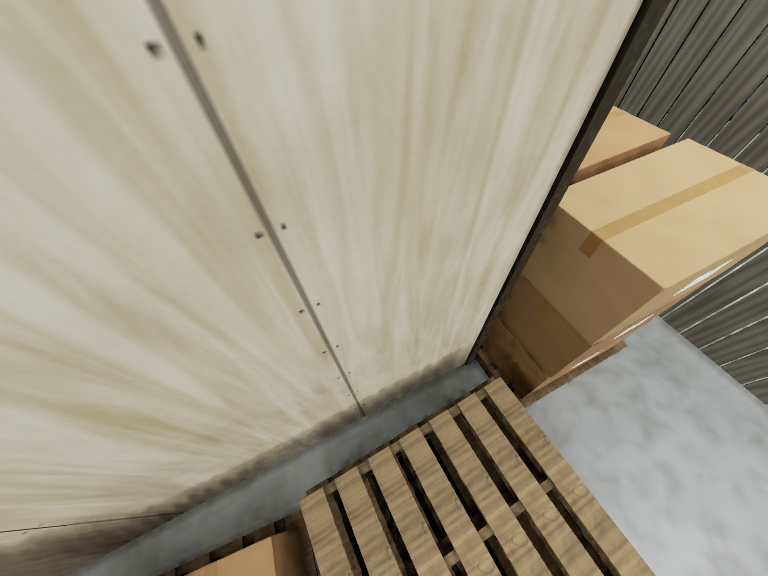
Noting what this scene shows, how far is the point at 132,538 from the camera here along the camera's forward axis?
1715 millimetres

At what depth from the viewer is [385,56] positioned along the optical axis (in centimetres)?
45.0

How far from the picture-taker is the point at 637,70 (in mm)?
1891

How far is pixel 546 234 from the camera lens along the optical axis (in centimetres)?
126.3

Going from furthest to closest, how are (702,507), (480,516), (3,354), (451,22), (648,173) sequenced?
1. (702,507)
2. (480,516)
3. (648,173)
4. (3,354)
5. (451,22)

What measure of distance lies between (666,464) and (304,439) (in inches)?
89.17

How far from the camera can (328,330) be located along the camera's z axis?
977mm

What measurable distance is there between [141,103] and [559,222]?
4.240 feet

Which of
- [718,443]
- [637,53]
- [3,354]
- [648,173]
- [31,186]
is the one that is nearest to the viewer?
[31,186]

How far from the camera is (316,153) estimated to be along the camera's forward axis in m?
0.514

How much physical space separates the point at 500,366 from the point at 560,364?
59.5cm

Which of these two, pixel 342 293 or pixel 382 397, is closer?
pixel 342 293

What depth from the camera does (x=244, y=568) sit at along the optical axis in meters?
1.256

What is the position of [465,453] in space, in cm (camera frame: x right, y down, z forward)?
(40.3, 81.7, 145.5)

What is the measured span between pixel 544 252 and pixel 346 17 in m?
1.213

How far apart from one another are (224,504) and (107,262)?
201.7 centimetres

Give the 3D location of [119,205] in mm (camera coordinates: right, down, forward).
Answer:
(-392, -122, 437)

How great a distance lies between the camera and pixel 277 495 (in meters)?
1.855

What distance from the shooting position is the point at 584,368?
209.5cm

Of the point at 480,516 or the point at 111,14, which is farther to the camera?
the point at 480,516

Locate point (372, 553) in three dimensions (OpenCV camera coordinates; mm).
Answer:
(-49, 1138, 1262)

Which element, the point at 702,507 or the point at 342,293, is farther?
the point at 702,507

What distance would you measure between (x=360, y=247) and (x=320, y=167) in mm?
246
